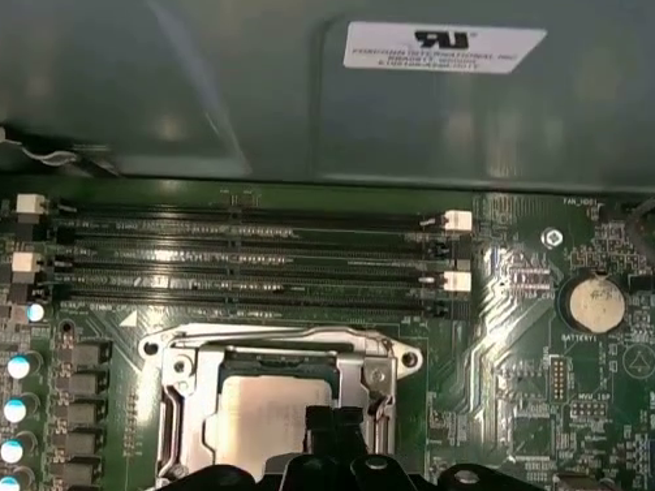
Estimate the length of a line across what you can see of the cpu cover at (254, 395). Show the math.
True size ≈ 8.5 cm
Endpoints: (161, 405), (399, 381)
Apparent size = √((399 - 161)² + (405 - 381)²) = 239 px
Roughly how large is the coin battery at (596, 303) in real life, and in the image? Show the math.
True size ≈ 2.1 cm
Endpoints: (576, 283), (617, 324)
Apparent size = √((617 - 576)² + (324 - 283)²) = 58 px
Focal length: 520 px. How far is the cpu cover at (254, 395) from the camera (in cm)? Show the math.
Depth = focal length · true size / apparent size = 520 · 8.5 / 239 = 18.5 cm
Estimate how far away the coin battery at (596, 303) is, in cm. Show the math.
Depth = focal length · true size / apparent size = 520 · 2.1 / 58 = 18.8 cm
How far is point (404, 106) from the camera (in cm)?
11.3
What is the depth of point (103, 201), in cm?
19.2
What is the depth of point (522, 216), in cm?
19.2
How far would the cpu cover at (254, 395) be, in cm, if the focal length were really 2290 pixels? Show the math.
Depth = focal length · true size / apparent size = 2290 · 8.5 / 239 = 81.4 cm
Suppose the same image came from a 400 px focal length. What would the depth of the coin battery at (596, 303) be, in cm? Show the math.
Depth = focal length · true size / apparent size = 400 · 2.1 / 58 = 14.5 cm
